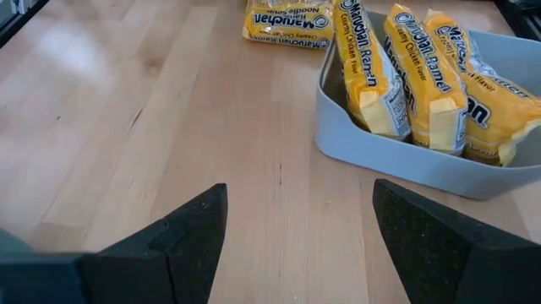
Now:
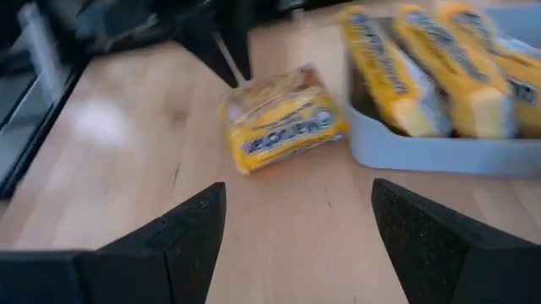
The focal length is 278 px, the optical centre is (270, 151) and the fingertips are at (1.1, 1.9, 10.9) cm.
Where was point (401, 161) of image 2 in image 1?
[357, 156]
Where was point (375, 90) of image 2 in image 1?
[348, 78]
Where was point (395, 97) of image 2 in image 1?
[364, 88]
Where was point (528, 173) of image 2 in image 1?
[465, 192]
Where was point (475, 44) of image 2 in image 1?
[450, 57]
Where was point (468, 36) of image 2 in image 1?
[446, 49]
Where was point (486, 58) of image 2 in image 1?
[455, 72]
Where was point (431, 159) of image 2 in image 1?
[385, 159]
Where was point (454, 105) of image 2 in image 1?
[415, 110]
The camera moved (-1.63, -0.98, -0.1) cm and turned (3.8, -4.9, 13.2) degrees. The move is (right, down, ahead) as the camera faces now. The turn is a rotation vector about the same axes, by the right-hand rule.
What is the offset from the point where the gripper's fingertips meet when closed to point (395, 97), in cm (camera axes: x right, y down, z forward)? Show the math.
In image 1: (364, 88)
Lens distortion: small
Without the rotation = (364, 88) rotated by (-3.8, 4.9, -13.2) degrees = (374, 83)
Disparity in x = 374 - 395 = -21 px
Pixels from centre = 374 - 270 = 104 px
Depth = (focal length * move right - pixels from centre * move ahead) / disparity = (278 * (-1.63) - 104 * (-0.1)) / (-21) = (-453.14 - (-10.4)) / (-21) = -442.74 / (-21) = 21.1 cm
Right of the camera = (x - centre x) * depth / focal length = (395 - 270) * 21.1 / 278 = 9.5 cm
Down from the camera = (y - centre y) * depth / focal length = (97 - 151) * 21.1 / 278 = -4.1 cm
From the fingertips = (right, down, depth) - fingertips = (9.5, -4.1, 21.1) - (1.1, 1.9, 10.9) = (8.4, -6.0, 10.2) cm
Would the fingertips close on that exact spot? no
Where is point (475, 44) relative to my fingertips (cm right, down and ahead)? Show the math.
In image 1: (450, 57)
Lens distortion: small
Without the rotation = (450, 57) rotated by (-3.8, 4.9, -13.2) degrees = (455, 30)
Disparity in x = 455 - 475 = -20 px
Pixels from centre = 455 - 270 = 185 px
Depth = (focal length * move right - pixels from centre * move ahead) / disparity = (278 * (-1.63) - 185 * (-0.1)) / (-20) = (-453.14 - (-18.5)) / (-20) = -434.64 / (-20) = 21.7 cm
Right of the camera ~ 16.2 cm
Down from the camera ~ -8.5 cm
From the fingertips = (right, down, depth) - fingertips = (16.2, -8.5, 21.7) - (1.1, 1.9, 10.9) = (15.1, -10.4, 10.8) cm
Would the fingertips close on that exact spot? no
